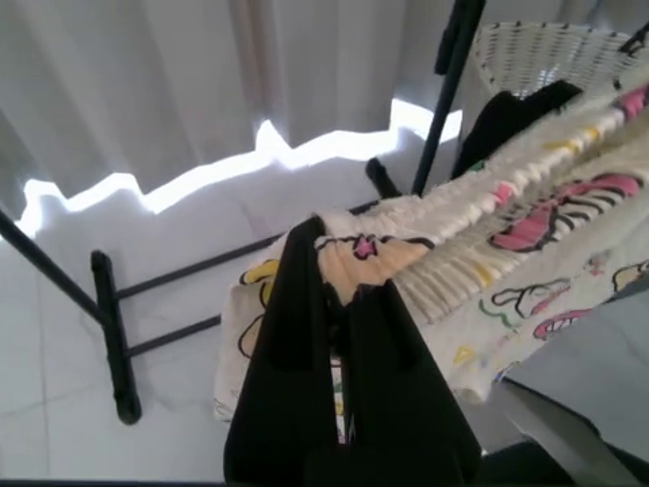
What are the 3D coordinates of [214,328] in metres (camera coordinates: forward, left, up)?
(0.919, 0.236, -0.181)

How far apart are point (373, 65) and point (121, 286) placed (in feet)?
2.76

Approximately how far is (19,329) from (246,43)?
808 millimetres

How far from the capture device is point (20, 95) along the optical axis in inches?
34.62

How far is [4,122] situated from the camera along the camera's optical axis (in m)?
0.93

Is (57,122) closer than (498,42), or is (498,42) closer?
(498,42)

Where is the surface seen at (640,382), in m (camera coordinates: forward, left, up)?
(0.916, -0.617, -0.273)

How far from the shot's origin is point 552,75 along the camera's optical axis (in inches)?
33.11

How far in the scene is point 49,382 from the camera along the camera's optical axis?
32.52 inches

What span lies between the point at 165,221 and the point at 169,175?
139 mm

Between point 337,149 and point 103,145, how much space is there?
60.1 cm

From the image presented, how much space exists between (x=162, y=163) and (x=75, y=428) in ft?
2.17

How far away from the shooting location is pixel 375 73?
1186 mm

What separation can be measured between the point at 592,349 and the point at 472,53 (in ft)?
2.11

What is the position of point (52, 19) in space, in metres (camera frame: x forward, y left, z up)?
(0.795, 0.521, 0.429)

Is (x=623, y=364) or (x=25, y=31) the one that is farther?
(x=623, y=364)

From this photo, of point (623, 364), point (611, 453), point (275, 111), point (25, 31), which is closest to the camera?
point (611, 453)

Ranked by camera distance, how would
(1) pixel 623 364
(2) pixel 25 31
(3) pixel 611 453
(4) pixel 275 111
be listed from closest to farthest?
1. (3) pixel 611 453
2. (2) pixel 25 31
3. (1) pixel 623 364
4. (4) pixel 275 111

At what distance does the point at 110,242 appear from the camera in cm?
101.5

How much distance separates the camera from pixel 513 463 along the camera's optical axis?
57.6 centimetres

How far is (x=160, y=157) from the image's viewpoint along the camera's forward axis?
1119mm

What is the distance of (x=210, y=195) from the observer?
1.10 meters
